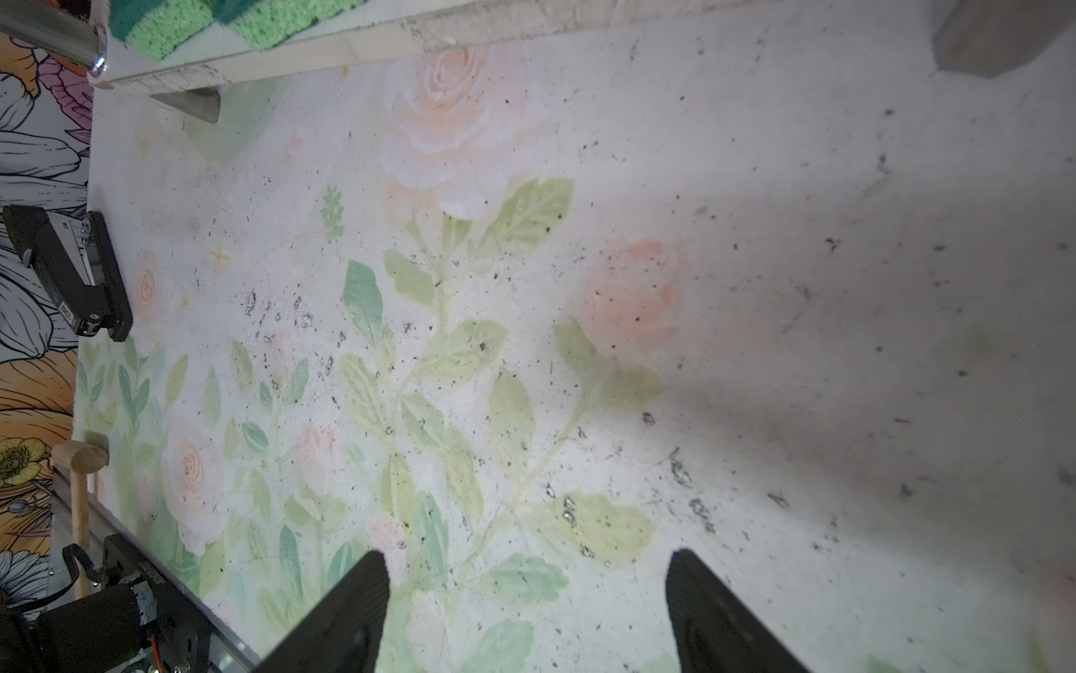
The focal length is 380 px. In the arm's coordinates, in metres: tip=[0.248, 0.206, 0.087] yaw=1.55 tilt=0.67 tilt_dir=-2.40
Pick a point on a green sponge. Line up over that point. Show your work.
Green sponge: pixel (147, 24)
Where the gripper would land: (609, 480)
Gap right in the image ≈ -0.209 m
Gap up in the image ≈ 0.207 m
Image right, in the arm's axes = (cos(yaw), sin(yaw)) = (cos(1.55), sin(1.55)) = (0.021, 1.000)
Image up, in the arm's axes = (-sin(yaw), cos(yaw)) = (-1.000, 0.021)
Move = gap right × image right + gap up × image up = -0.209 × (0.021, 1.000) + 0.207 × (-1.000, 0.021) = (-0.211, -0.205) m
Goal = tip + move = (0.248, 0.206) + (-0.211, -0.205) = (0.037, 0.001) m
Distance to move = √((-0.211)² + (-0.205)²) = 0.294 m
Lined up already (within 0.02 m)? 0.294 ≥ 0.02, so no
